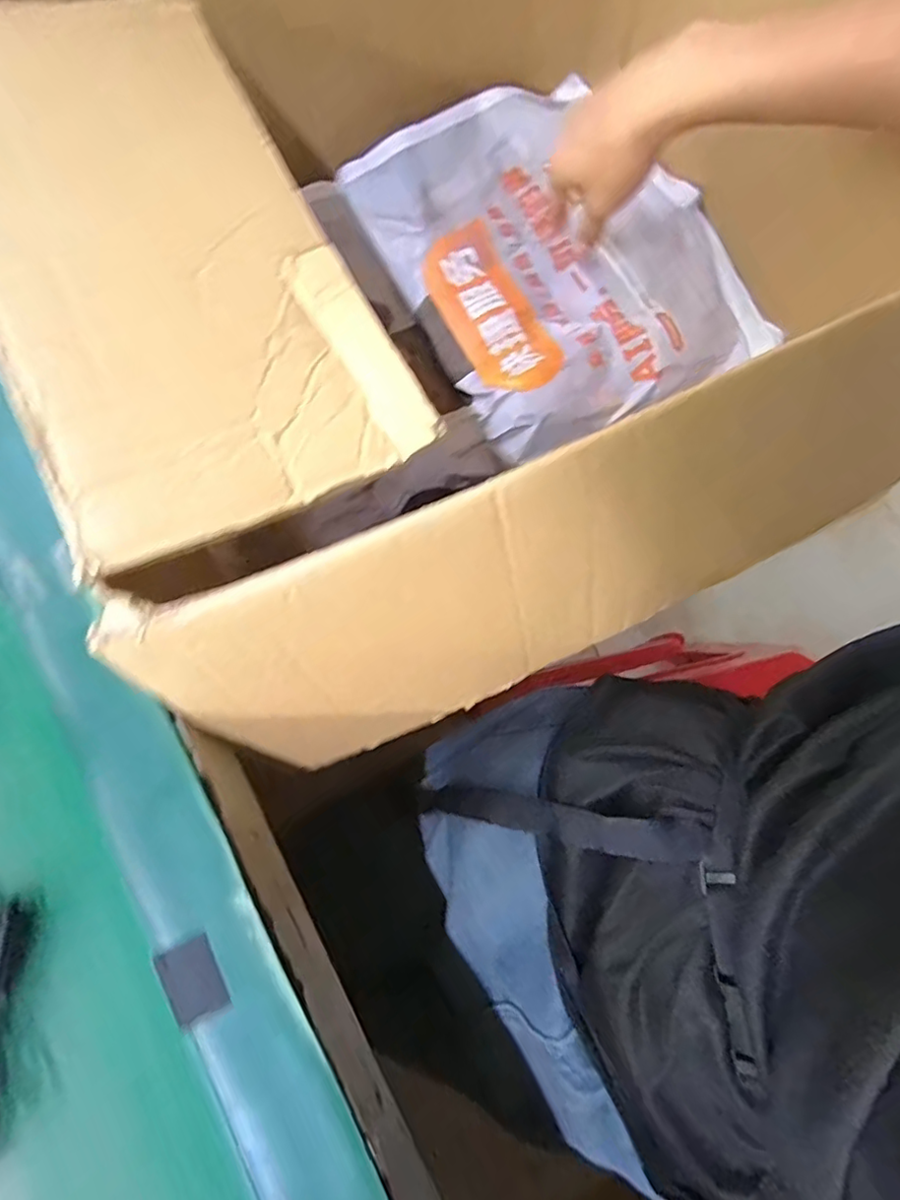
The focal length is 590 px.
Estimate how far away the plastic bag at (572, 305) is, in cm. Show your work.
Opposite edges: (466, 98), (645, 409)
True size ~ 31.0 cm
Size in pixels = sqrt((645 - 466)**2 + (409 - 98)**2) = 359 px
Depth = focal length * true size / size in pixels = 590 * 31.0 / 359 = 50.9 cm
